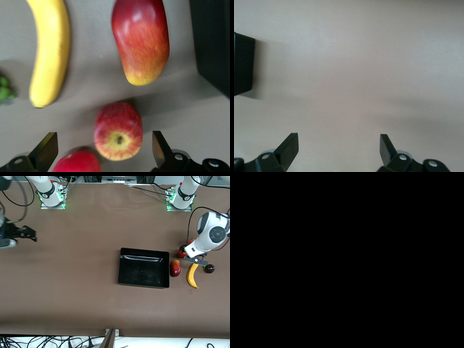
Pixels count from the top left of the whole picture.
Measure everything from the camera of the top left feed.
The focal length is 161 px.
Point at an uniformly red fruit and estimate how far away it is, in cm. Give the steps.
Pixel: (78, 163)
Opposite edges: (58, 161), (98, 161)
Size in the image = 98 - 58 = 40 px
Actual size ≈ 6.3 cm
Depth = focal length × actual size / size in the image = 161 × 6.3 / 40 = 25.4 cm
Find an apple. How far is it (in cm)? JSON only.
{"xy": [118, 136], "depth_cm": 19.8}
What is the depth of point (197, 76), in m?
0.23
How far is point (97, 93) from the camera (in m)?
0.25
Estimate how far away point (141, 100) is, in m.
0.25
